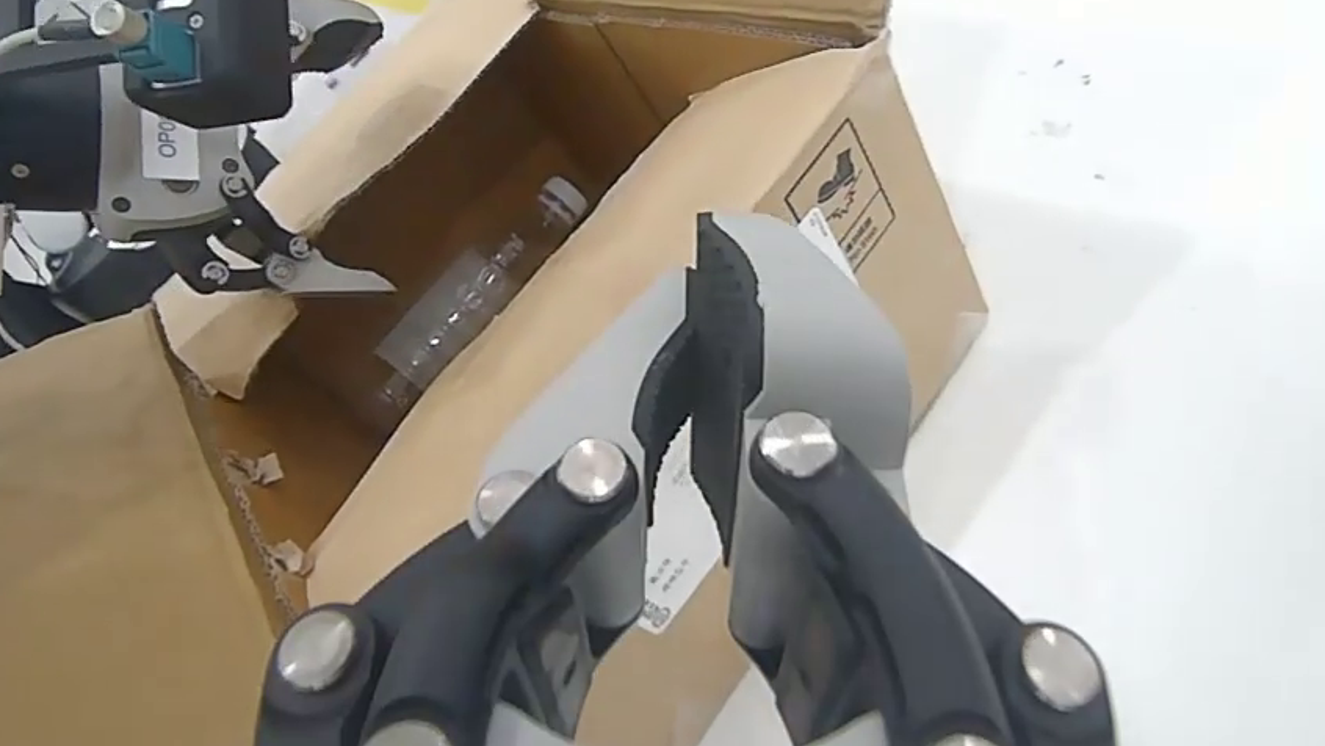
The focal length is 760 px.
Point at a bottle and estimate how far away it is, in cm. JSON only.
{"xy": [478, 286], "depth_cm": 43.5}
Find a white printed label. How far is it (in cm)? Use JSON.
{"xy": [680, 539], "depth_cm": 24.4}
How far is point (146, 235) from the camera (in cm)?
28.1
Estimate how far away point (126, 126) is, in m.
0.272
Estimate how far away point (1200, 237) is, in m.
0.307
